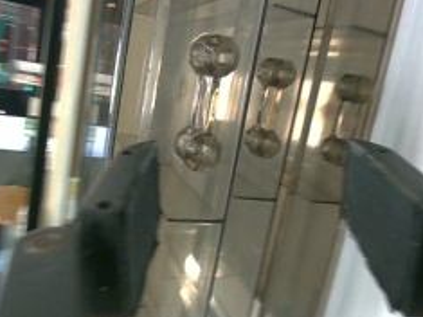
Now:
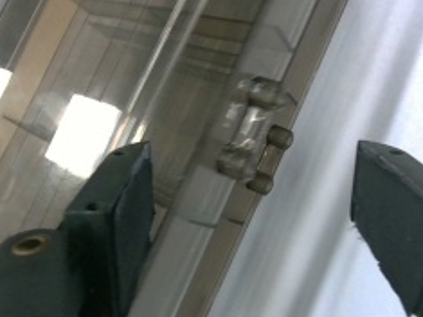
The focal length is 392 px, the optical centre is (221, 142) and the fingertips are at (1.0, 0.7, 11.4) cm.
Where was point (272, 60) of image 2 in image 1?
[235, 5]
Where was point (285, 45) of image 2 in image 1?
out of view
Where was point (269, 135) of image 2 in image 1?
[340, 91]
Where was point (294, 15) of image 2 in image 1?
out of view
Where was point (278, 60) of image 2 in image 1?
[248, 2]
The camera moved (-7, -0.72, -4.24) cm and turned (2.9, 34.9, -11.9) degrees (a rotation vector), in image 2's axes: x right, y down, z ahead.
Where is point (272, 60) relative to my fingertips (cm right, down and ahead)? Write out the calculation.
Match in image 1: (235, 5)
Lens distortion: small
Corrected for the turn = (235, 5) rotated by (-2.9, -34.9, 11.9) degrees = (6, -14)
Shift in x = 6 - 272 = -266 px
Pixels from centre = 6 - 221 = -215 px
Depth = (focal length * move right - pixels from centre * move ahead) / shift = (392 * (-7) - (-215) * (-4.24)) / (-266) = (-2744 - 911.6) / (-266) = -3655.6 / (-266) = 13.7 cm
Right of the camera = (x - centre x) * depth / focal length = (272 - 221) * 13.7 / 392 = 1.8 cm
Down from the camera = (y - centre y) * depth / focal length = (60 - 142) * 13.7 / 392 = -2.9 cm
From the fingertips = (right, down, depth) - fingertips = (1.8, -2.9, 13.7) - (1.0, 0.7, 11.4) = (0.8, -3.6, 2.3) cm
Is that point where the fingertips would close? no
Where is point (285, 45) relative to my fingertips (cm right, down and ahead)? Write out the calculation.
Match in image 1: out of view, so can't triangulate
Estimated depth: about 15.0 cm
Right of the camera = (x - centre x) * depth / focal length = (285 - 221) * 15.0 / 392 = 2.4 cm
Down from the camera = (y - centre y) * depth / focal length = (45 - 142) * 15.0 / 392 = -3.7 cm
From the fingertips = (right, down, depth) - fingertips = (2.4, -3.7, 15.0) - (1.0, 0.7, 11.4) = (1.4, -4.4, 3.6) cm
Is that point where the fingertips would close? no
